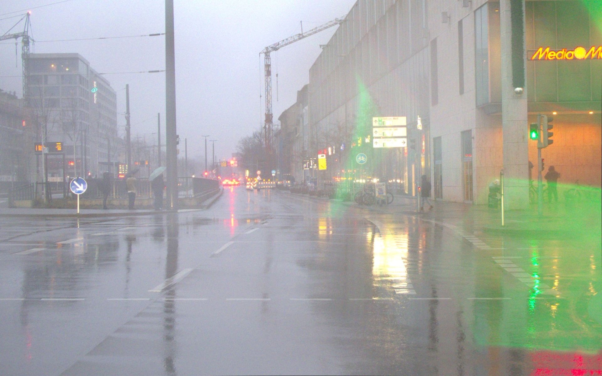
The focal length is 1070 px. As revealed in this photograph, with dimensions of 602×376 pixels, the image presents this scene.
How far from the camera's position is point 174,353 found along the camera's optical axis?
8.84 m

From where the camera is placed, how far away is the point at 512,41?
4500 cm

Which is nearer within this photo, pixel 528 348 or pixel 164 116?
pixel 164 116

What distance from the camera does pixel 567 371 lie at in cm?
830

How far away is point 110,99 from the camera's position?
39.0 meters

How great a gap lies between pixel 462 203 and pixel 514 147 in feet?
37.2

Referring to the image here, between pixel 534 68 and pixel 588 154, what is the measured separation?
26.4 ft

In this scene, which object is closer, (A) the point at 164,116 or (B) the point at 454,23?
(A) the point at 164,116

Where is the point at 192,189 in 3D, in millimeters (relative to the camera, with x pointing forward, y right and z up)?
(52329, -5213, -265)

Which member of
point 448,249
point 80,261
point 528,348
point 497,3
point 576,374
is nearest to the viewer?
point 576,374

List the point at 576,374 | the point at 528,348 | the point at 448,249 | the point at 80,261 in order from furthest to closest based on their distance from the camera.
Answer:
the point at 448,249 > the point at 528,348 > the point at 80,261 > the point at 576,374

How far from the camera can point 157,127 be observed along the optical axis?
39274 millimetres

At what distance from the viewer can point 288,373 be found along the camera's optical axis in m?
8.20

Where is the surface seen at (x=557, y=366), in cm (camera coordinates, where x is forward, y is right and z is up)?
(852, 205, -144)

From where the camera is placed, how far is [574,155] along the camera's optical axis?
50.6m

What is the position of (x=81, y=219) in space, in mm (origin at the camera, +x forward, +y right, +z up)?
(38862, -7876, -1269)

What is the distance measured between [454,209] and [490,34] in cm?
1061

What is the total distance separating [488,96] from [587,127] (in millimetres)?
4928

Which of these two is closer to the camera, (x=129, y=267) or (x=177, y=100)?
(x=129, y=267)

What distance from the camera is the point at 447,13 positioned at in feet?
193

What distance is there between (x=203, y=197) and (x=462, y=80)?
14.7 metres

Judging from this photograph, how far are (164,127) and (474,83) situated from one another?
62.4ft

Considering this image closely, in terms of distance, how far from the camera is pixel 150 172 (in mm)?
39353
